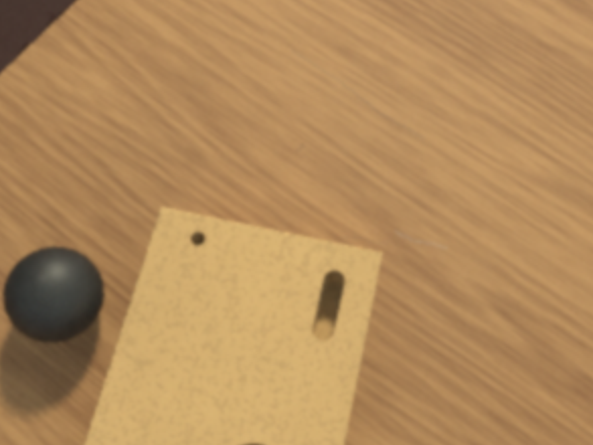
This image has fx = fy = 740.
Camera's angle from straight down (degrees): 20
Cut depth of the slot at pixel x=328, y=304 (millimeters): 17
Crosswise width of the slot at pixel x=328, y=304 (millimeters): 8
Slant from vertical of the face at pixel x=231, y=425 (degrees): 90
